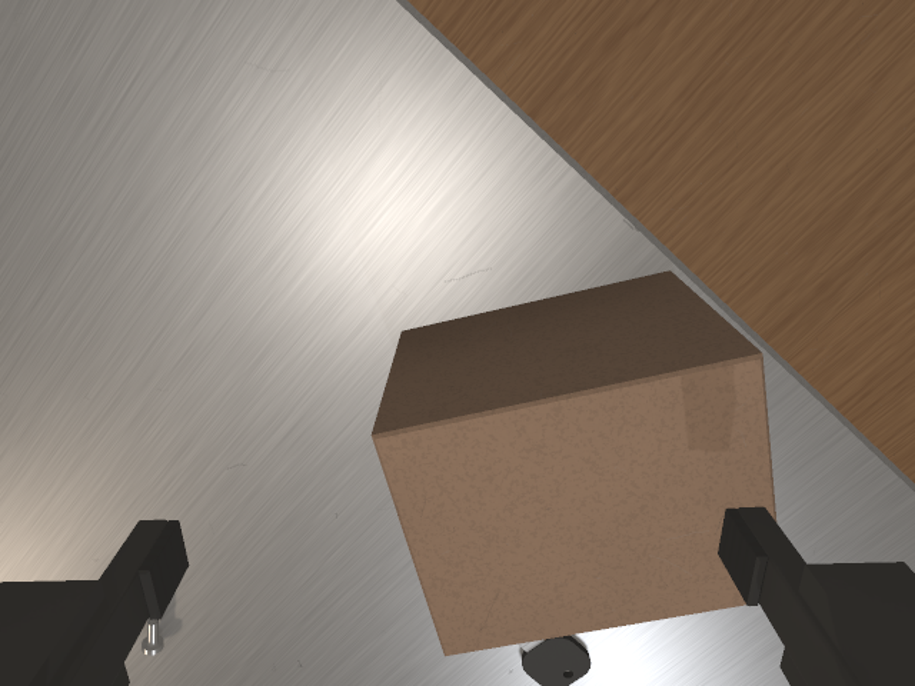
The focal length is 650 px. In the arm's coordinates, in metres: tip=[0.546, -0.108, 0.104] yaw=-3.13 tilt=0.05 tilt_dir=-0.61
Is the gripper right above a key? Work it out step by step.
Key: at (555, 660)
Going straight down, the gripper lands at: (455, 494)
Offset right in the image ≈ 0.034 m
Offset up in the image ≈ -0.117 m
Image right, in the arm's axes = (cos(yaw), sin(yaw)) = (cos(-3.13), sin(-3.13)) = (-1.000, -0.012)
Image up, in the arm's axes = (-sin(yaw), cos(yaw)) = (0.012, -1.000)
Move = offset right × image right + offset up × image up = 0.034 × (-1.000, -0.012) + (-0.117) × (0.012, -1.000) = (-0.035, 0.117) m
New position = tip + move = (0.546, -0.108) + (-0.035, 0.117) = (0.511, 0.009) m
Length of the move = √((-0.035)² + 0.117²) = 0.122 m
Lined up (within 0.02 m)? 0.122 ≥ 0.02, so no
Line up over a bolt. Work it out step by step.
Bolt: at (152, 639)
Going straight down, the gripper lands at: (455, 494)
Offset right in the image ≈ -0.116 m
Offset up in the image ≈ -0.105 m
Image right, in the arm's axes = (cos(yaw), sin(yaw)) = (cos(-3.13), sin(-3.13)) = (-1.000, -0.012)
Image up, in the arm's axes = (-sin(yaw), cos(yaw)) = (0.012, -1.000)
Move = offset right × image right + offset up × image up = -0.116 × (-1.000, -0.012) + (-0.105) × (0.012, -1.000) = (0.115, 0.106) m
New position = tip + move = (0.546, -0.108) + (0.115, 0.106) = (0.661, -0.002) m
Length of the move = √(0.115² + 0.106²) = 0.156 m
Lined up before moving (within 0.02 m)? 0.156 ≥ 0.02, so no
